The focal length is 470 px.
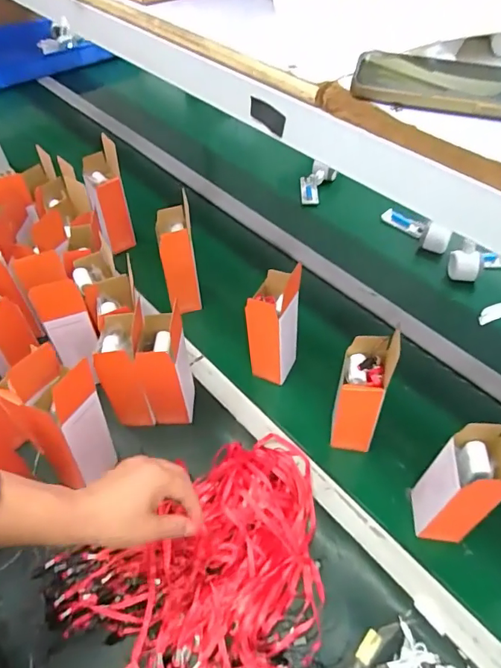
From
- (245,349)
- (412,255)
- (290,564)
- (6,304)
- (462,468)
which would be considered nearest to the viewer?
(462,468)

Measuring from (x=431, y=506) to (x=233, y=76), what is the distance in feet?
1.779

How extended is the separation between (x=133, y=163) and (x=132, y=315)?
87.7 centimetres

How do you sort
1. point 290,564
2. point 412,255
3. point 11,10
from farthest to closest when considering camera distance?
point 11,10 → point 412,255 → point 290,564

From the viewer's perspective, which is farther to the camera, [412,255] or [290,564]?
[412,255]

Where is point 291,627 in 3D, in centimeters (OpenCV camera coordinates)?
(5.0, 35.0, 59.4)

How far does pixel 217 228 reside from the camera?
110.1 cm

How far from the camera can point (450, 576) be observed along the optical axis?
2.166ft

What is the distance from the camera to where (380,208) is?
1066mm

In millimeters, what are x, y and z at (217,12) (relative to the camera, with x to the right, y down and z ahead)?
(-34, -342, 479)

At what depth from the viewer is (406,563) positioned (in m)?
0.623

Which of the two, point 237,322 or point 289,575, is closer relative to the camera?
point 289,575

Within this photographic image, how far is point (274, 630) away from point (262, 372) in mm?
351

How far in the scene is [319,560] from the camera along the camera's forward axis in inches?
25.19

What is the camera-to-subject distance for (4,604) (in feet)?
2.002

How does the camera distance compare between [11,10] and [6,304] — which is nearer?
[6,304]

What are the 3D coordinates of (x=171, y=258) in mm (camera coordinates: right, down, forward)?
(-134, -130, 799)

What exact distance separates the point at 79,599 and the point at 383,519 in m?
0.410

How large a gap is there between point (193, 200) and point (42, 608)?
0.855m

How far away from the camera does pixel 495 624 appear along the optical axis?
2.092 feet

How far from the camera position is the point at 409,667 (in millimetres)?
559

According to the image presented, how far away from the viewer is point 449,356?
32.30 inches

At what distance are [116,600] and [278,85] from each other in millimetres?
603
